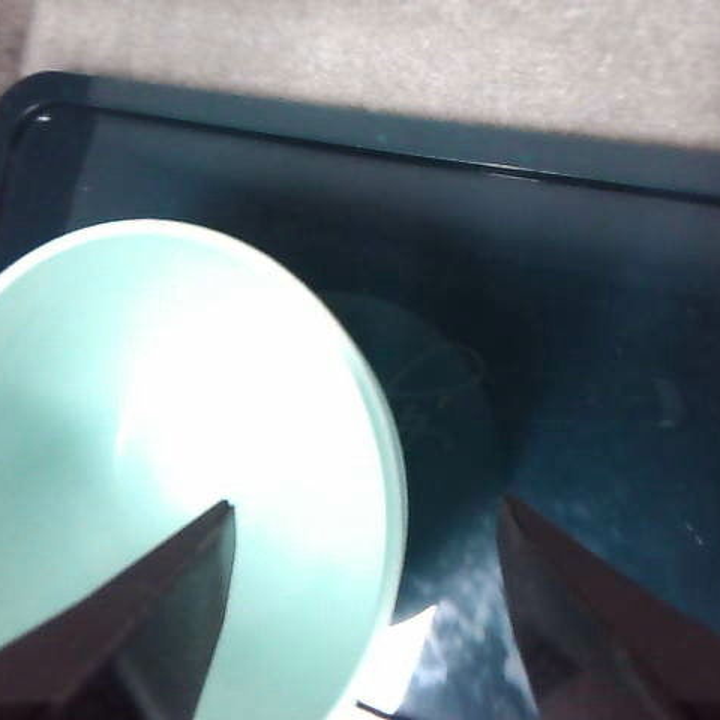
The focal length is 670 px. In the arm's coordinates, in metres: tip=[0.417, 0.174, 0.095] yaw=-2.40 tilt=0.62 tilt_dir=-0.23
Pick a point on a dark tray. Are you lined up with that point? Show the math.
Dark tray: pixel (621, 377)
Spot straight below the gripper: (378, 517)
Offset right in the image: about 0.043 m
Offset up in the image: about 0.030 m
Image right, in the arm's axes = (cos(yaw), sin(yaw)) = (cos(-2.40), sin(-2.40)) = (-0.737, -0.675)
Image up, in the arm's axes = (-sin(yaw), cos(yaw)) = (0.675, -0.737)
Move = offset right * image right + offset up * image up = 0.043 * (-0.737, -0.675) + 0.030 * (0.675, -0.737) = (-0.011, -0.051) m
Goal = tip + move = (0.417, 0.174) + (-0.011, -0.051) = (0.406, 0.123) m
Distance to move = sqrt((-0.011)^2 + (-0.051)^2) = 0.052 m
Lined up (within 0.02 m)? 0.052 >= 0.02, so no
